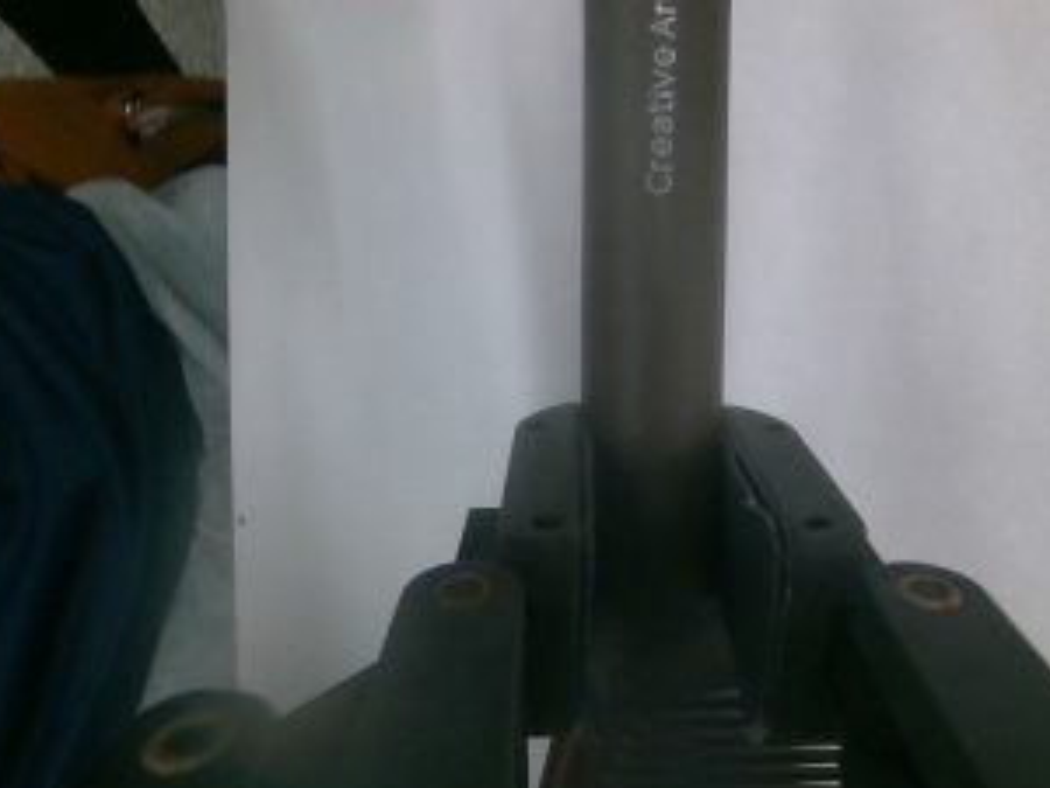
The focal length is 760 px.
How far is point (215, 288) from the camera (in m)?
0.313
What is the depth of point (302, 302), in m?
0.196
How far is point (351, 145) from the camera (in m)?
0.201
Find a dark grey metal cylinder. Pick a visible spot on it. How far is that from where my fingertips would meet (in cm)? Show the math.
Where the fingertips would meet: pixel (639, 463), depth ~ 11.2 cm
Dark grey metal cylinder: pixel (656, 40), depth ~ 7.5 cm
Forward = object depth - fingertip depth = 7.5 - 11.2 = -3.7 cm
Right of the fingertips ~ -0.1 cm
Down from the fingertips ~ -4.4 cm
Total distance = sqrt(forward**2 + right**2 + down**2) = sqrt((-3.7)**2 + (-0.1)**2 + (-4.4)**2) = 5.7 cm
